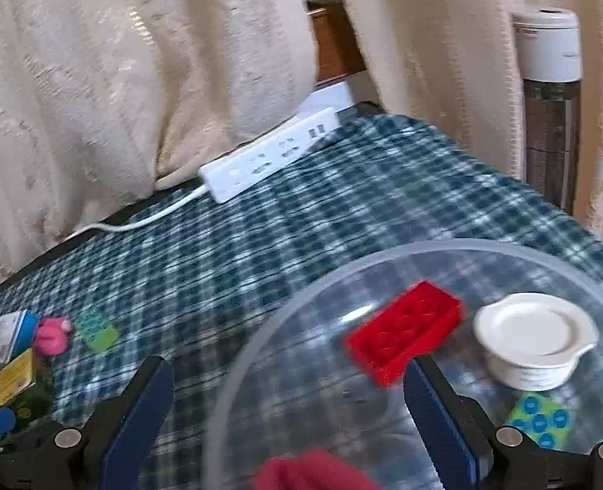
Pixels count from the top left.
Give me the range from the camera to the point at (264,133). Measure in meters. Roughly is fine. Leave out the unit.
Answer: 0.44
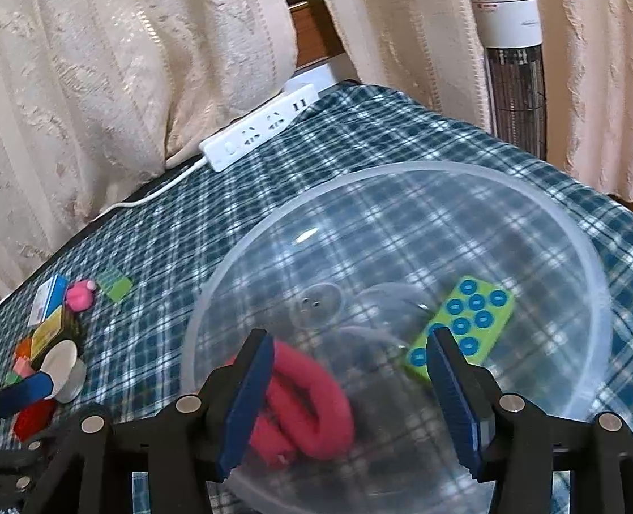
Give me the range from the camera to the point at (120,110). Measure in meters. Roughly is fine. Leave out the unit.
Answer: 0.40
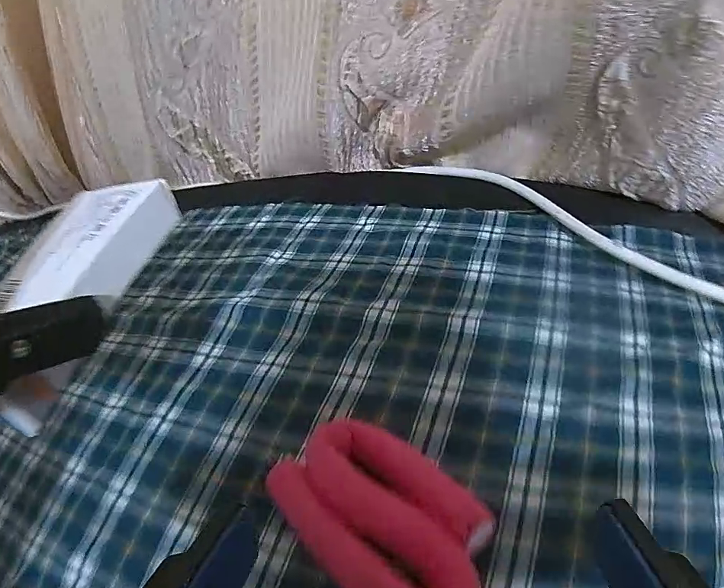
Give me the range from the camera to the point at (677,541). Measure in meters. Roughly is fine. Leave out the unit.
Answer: 0.11
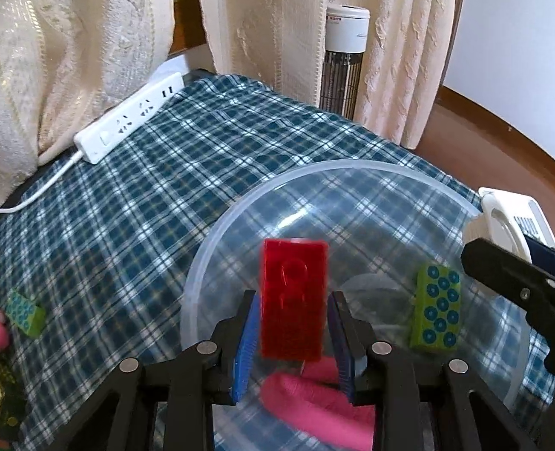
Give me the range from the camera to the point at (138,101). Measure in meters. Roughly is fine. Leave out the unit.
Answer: 0.30
